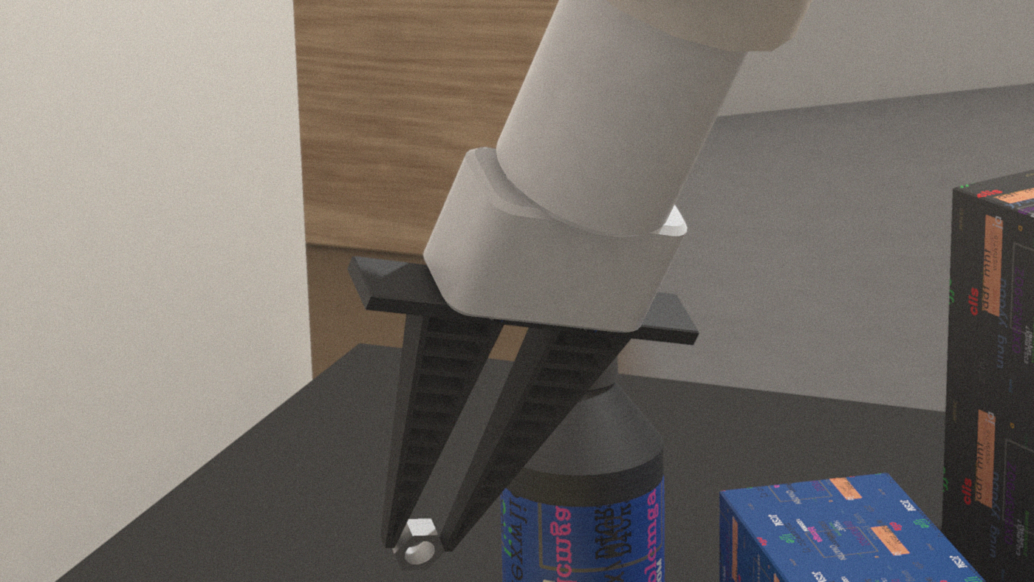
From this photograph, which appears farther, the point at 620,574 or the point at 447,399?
the point at 620,574

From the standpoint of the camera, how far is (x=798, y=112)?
416.1 centimetres

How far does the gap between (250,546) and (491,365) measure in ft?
0.81

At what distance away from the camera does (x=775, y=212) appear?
12.049 ft

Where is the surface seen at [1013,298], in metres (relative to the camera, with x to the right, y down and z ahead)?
(0.201, 0.003, 1.078)

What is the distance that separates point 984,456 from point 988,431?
0.46 inches

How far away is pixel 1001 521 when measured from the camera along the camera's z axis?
1112 mm

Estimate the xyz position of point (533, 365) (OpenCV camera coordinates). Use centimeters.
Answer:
(0.5, 2.4, 86.4)

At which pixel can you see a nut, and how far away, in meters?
(421, 552), 0.910 meters

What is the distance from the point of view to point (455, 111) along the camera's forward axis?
3.44 metres

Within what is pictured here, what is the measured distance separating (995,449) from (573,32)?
396mm

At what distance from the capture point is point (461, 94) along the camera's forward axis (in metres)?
3.43

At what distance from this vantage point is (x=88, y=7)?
121.8 centimetres

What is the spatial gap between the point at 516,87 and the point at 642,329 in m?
2.55

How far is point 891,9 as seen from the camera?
4184 mm

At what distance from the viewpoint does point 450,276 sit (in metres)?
0.82

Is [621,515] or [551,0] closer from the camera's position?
[621,515]

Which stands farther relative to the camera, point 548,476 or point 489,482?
point 548,476
